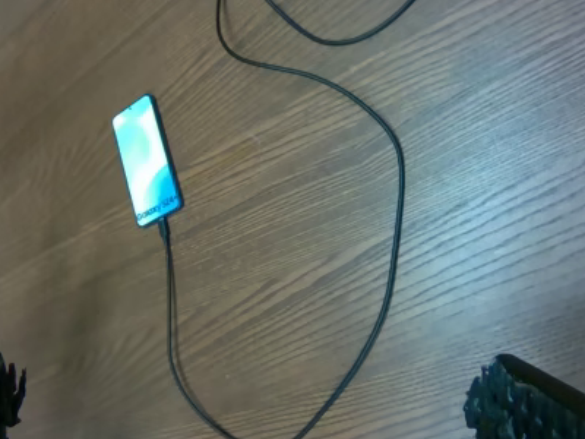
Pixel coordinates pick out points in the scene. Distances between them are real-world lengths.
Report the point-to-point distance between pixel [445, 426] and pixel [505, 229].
17.6 centimetres
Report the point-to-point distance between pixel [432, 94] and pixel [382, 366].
25.2 centimetres
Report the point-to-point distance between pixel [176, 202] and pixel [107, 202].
13.0 centimetres
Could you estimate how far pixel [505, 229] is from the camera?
40.4 centimetres
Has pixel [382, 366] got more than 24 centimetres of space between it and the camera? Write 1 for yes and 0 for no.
1
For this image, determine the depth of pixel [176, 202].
55.8 centimetres
